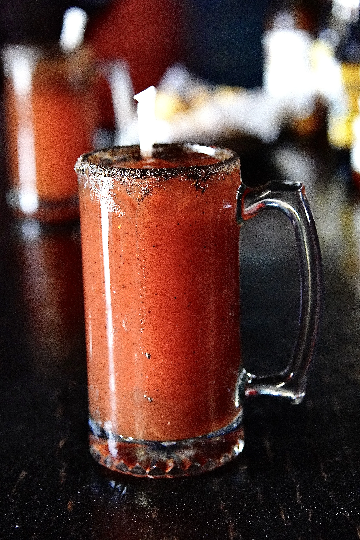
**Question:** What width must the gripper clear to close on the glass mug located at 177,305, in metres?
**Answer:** Probably around 0.12 m.

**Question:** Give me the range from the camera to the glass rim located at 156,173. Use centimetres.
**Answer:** Approximately 50 cm.

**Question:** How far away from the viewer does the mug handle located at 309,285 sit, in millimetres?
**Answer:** Roughly 530 mm.

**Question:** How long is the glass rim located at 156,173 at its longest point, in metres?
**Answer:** Approximately 0.08 m.

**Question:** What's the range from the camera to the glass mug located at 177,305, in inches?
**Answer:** About 20 in.

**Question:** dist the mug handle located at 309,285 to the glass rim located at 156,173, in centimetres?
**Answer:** Close to 10 cm.

